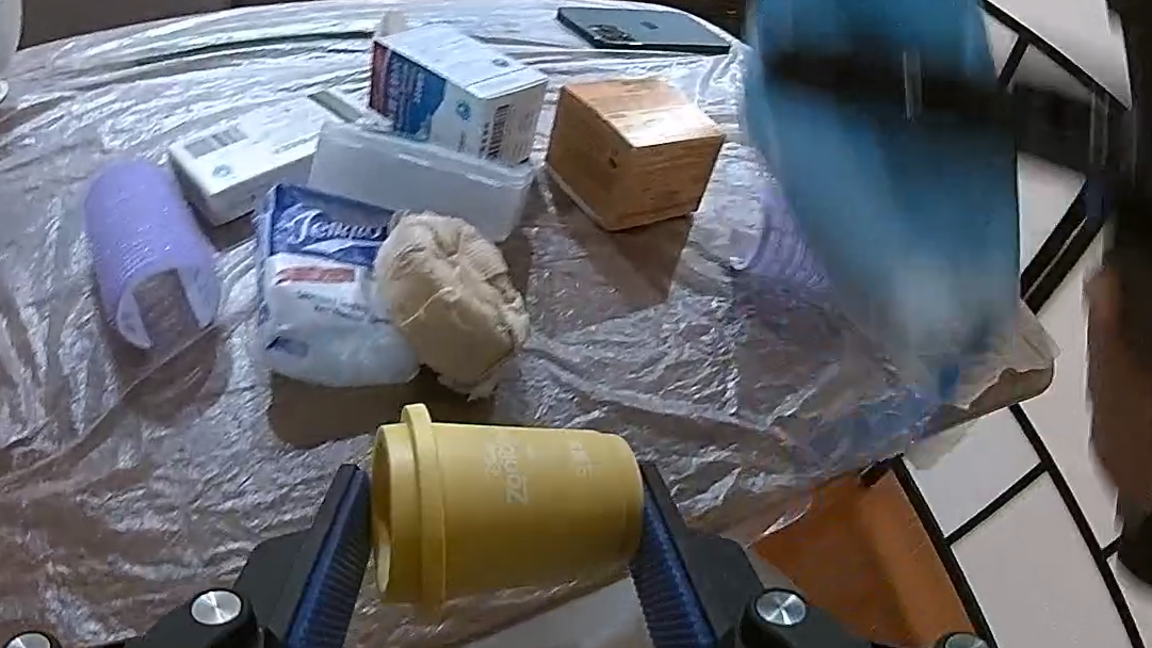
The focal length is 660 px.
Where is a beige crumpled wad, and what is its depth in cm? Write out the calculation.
Location: (453, 296)
Edge pixels: (383, 242), (514, 353)
Size in pixels = √((514 − 383)² + (353 − 242)²) = 172 px
True size ≈ 5.4 cm
Distance from the camera = focal length × true size / size in pixels = 660 × 5.4 / 172 = 20.7 cm
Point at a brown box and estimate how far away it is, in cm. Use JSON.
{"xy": [634, 152], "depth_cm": 26.2}
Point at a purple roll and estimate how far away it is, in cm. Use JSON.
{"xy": [149, 254], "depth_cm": 19.5}
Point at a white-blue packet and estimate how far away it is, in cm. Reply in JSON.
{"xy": [320, 286], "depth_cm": 20.3}
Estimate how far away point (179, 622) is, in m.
0.069
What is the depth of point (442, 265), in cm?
19.7
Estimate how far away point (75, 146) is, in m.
0.279
